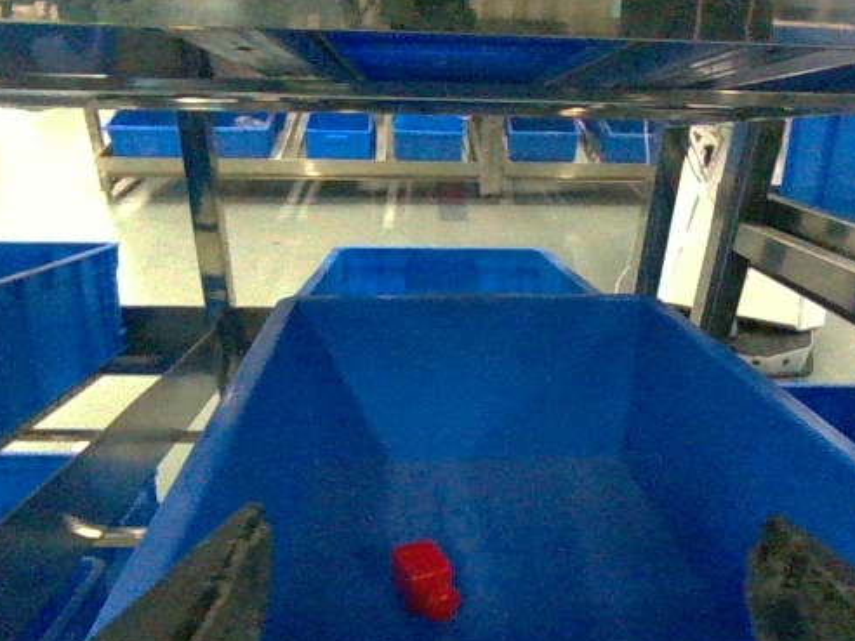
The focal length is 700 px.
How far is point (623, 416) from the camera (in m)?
0.699
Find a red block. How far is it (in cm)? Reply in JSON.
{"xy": [424, 579], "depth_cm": 47.7}
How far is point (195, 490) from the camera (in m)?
0.315
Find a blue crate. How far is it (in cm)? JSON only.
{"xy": [852, 516], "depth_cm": 35.1}
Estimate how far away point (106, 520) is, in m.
0.666
